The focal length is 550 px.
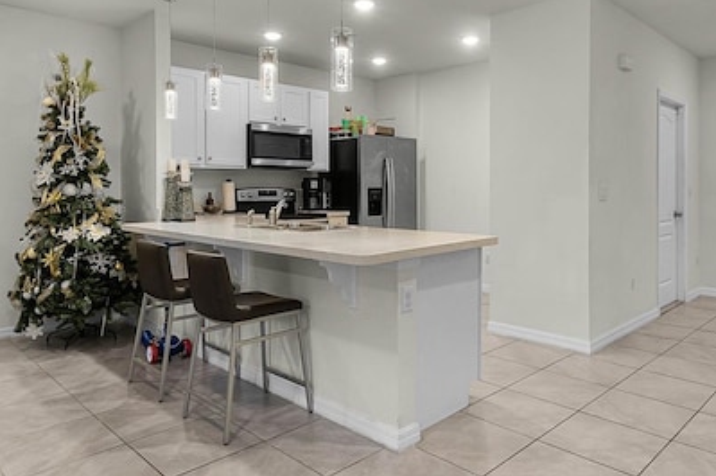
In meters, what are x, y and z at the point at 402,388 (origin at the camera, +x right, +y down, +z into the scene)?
(0.21, 0.68, 2.58)

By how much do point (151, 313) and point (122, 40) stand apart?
238 centimetres

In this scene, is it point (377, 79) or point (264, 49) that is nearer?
point (264, 49)

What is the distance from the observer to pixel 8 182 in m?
4.40

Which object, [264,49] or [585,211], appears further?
[585,211]

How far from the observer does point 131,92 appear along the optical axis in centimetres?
467

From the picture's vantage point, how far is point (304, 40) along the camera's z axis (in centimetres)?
507

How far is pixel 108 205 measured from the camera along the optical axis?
14.1 ft

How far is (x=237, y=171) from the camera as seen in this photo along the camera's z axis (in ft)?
18.6

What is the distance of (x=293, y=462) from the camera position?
2476 millimetres

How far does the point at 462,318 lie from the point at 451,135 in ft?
12.5

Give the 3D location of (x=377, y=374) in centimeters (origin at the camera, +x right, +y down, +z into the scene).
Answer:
(10, 63, 264)

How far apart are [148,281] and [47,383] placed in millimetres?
918

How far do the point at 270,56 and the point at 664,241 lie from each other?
4222 millimetres

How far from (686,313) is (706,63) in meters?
2.68

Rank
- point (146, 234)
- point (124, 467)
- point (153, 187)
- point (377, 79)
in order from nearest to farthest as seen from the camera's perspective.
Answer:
point (124, 467) < point (146, 234) < point (153, 187) < point (377, 79)

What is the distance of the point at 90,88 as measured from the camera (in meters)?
4.19

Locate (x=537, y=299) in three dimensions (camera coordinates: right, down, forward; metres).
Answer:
(1.37, 0.45, 4.16)

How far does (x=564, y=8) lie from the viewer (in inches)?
148

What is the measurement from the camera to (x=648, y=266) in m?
4.70

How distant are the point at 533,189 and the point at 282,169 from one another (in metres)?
2.85

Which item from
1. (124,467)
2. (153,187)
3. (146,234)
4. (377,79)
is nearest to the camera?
(124,467)
